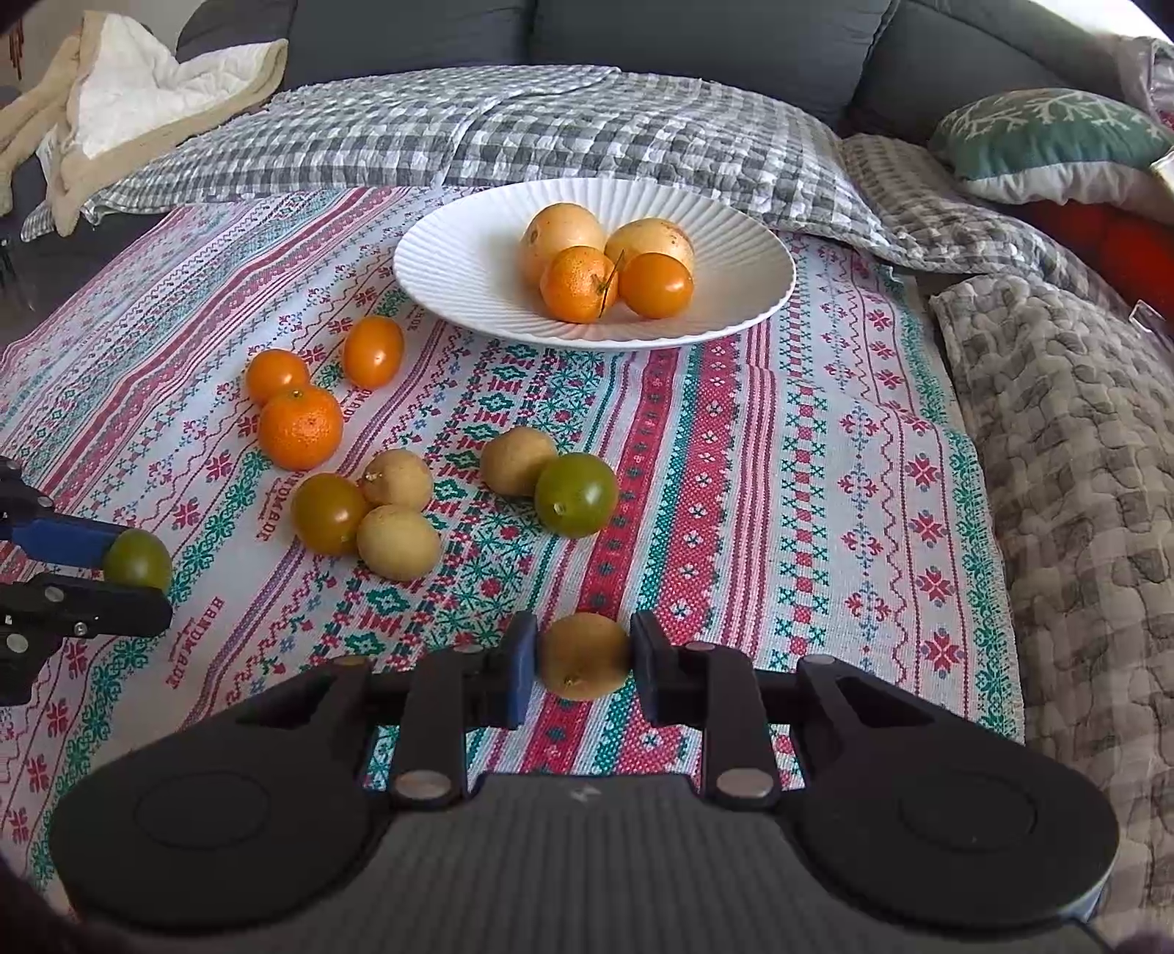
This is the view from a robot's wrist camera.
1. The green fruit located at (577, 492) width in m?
0.027
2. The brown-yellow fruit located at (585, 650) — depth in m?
0.128
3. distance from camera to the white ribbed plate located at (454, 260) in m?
0.276
